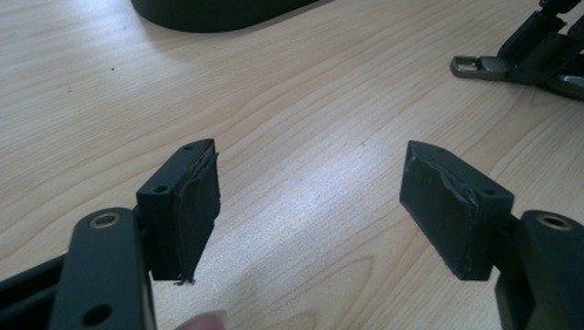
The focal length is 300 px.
Does the surface at x=354, y=244 fall at a range of less than 10 cm from the camera?
(A) Yes
(B) No
Answer: B
I'm wondering how far the surface at x=462, y=134 is from the surface at x=354, y=244.
(A) 11.3 cm
(B) 5.9 cm
Answer: A
Estimate depth: the surface at x=265, y=90.
(A) 36.1 cm
(B) 21.3 cm
(C) 61.3 cm
(D) 12.6 cm
Answer: B
Given the surface at x=171, y=285 and the surface at x=462, y=134, return the one closer to the camera.
(A) the surface at x=171, y=285
(B) the surface at x=462, y=134
Answer: A
distance from the surface at x=171, y=285 to the surface at x=513, y=36?
(A) 48.5 cm
(B) 29.0 cm
Answer: B
Estimate the camera's range to the surface at x=103, y=18.
(A) 14.6 cm
(B) 4.9 cm
(C) 25.3 cm
(D) 8.5 cm
Answer: C
The surface at x=513, y=36 — depth?
(A) 22.9 cm
(B) 41.7 cm
Answer: A
